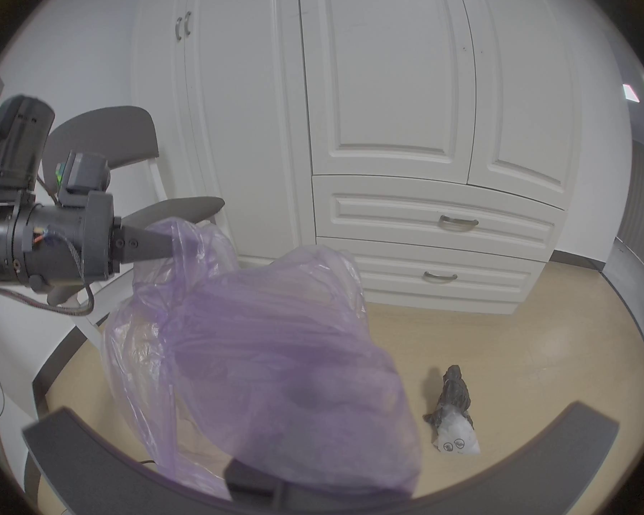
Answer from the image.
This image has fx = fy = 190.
- The spot at (x=216, y=166) is how far from the camera? No need to be exact.
- 20 in
- Estimate the distance from the camera to the spot at (x=163, y=177). No need to be exact.
- 23 in
- Length of the straight line joining the spot at (x=216, y=166) and the spot at (x=301, y=236)? No need to be exact.
- 14 in
- nearer the camera? the spot at (x=344, y=152) or the spot at (x=195, y=156)
- the spot at (x=344, y=152)
- Report the depth value at the spot at (x=318, y=190). No need to be exact.
- 19 in
- From this vantage point, how far off is the spot at (x=399, y=330)? No need to be exact.
- 22 in
- Depth to the spot at (x=301, y=236), please. No need to be exact.
- 23 in
